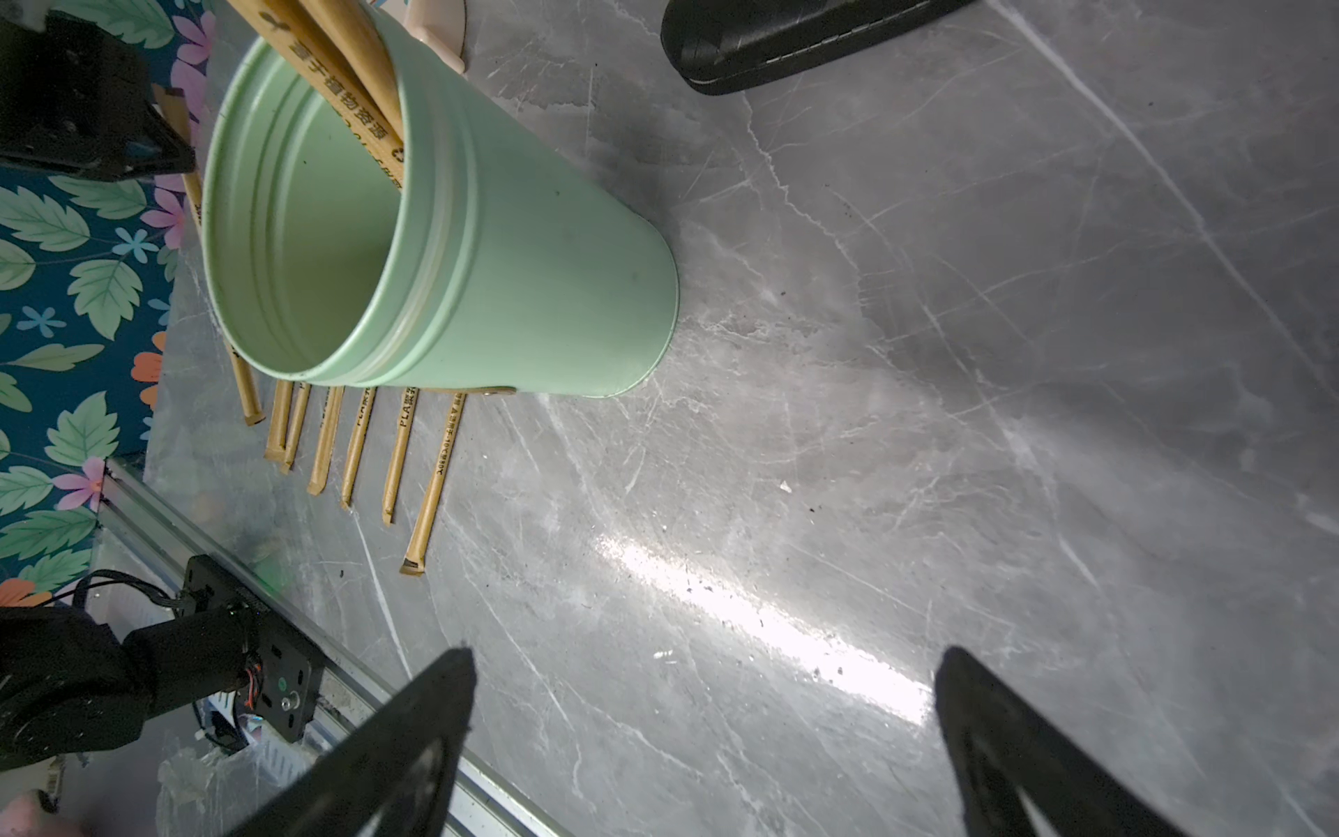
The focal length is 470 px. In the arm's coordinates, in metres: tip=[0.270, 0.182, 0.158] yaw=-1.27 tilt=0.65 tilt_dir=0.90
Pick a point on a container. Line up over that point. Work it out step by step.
Container: at (490, 277)
Going straight down, the gripper lands at: (811, 539)
Offset right in the image: about -0.074 m
Offset up in the image: about 0.090 m
Image right, in the arm's axes = (cos(yaw), sin(yaw)) = (cos(-1.27), sin(-1.27)) = (0.296, -0.955)
Image up, in the arm's axes = (-sin(yaw), cos(yaw)) = (0.955, 0.296)
Move = offset right * image right + offset up * image up = -0.074 * (0.296, -0.955) + 0.090 * (0.955, 0.296) = (0.064, 0.097) m
Goal = tip + move = (0.270, 0.182) + (0.064, 0.097) = (0.334, 0.279) m
Distance to move = sqrt(0.064^2 + 0.097^2) = 0.116 m
Lined up before the move (within 0.02 m)? 0.116 >= 0.02, so no
